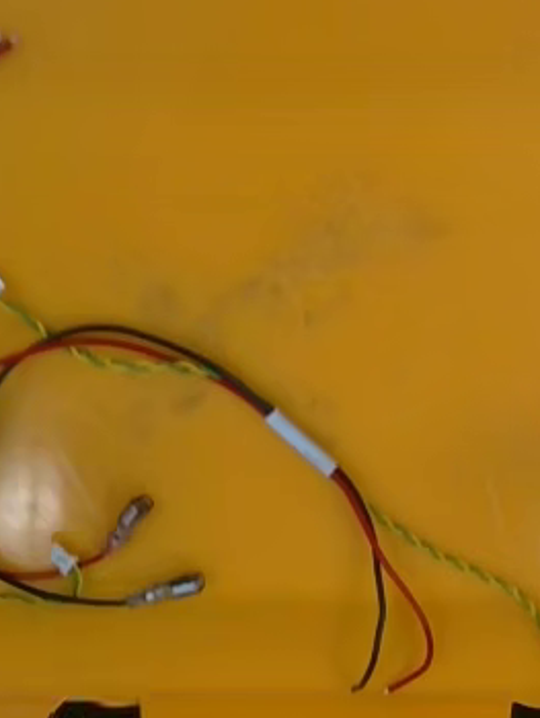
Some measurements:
Q: Is it the spot at (144, 458) or the spot at (489, 716) that's farther from the camera?
A: the spot at (489, 716)
Q: Where along the depth axis is the spot at (126, 113), counting from the camera (metres)?
A: approx. 0.181 m
Q: How far is the spot at (302, 259) away from the spot at (167, 437) (metres)?
A: approx. 0.062 m
Q: How far is the spot at (233, 554) from me, looking through this camera (metres)?
A: approx. 0.237 m
Q: What is the true 3D distance from the spot at (489, 716) to the spot at (210, 382) (metres)?
A: approx. 0.146 m
Q: Can you tell how far the spot at (167, 437) is from the camera (metres)?
A: approx. 0.220 m
Q: How far away does the spot at (210, 382) sit from the point where this was shot (metres)?
A: approx. 0.212 m
Q: Estimate the distance from the camera to the spot at (302, 259). (in metres)
A: approx. 0.195 m
